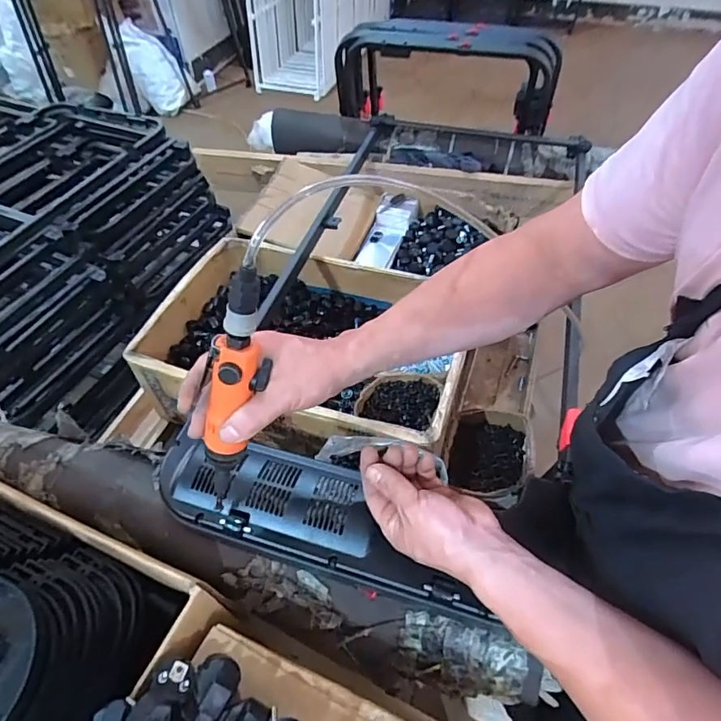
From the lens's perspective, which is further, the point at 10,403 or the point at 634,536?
the point at 10,403

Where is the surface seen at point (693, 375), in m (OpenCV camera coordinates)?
(0.221, 0.010, 0.320)

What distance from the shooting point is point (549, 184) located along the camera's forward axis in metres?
1.07

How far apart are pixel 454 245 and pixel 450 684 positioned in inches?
31.03

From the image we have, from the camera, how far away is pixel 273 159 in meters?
1.18

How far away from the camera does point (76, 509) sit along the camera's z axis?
600 millimetres

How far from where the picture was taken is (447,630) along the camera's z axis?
20.08 inches

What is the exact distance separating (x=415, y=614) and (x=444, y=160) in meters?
0.95

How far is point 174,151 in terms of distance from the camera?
4.996 ft

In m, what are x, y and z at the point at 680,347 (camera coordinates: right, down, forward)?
(0.224, -0.009, 0.339)

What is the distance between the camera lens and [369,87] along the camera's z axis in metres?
1.30

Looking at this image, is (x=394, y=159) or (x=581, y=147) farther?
(x=394, y=159)

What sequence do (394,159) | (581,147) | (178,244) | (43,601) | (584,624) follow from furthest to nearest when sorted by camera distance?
(178,244) → (394,159) → (581,147) → (43,601) → (584,624)

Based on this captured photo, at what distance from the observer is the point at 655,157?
0.34m

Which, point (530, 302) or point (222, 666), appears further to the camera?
point (530, 302)

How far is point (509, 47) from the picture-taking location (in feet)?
3.44

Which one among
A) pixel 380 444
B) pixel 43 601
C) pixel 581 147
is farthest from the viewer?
pixel 581 147

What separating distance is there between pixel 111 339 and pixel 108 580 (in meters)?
1.21

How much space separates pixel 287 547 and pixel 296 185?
85.0 cm

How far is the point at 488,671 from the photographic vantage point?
0.50 meters

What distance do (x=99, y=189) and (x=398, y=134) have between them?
36.59 inches

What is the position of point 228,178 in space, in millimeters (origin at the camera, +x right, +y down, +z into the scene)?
(-349, -482, 1280)

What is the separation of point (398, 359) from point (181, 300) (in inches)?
22.78
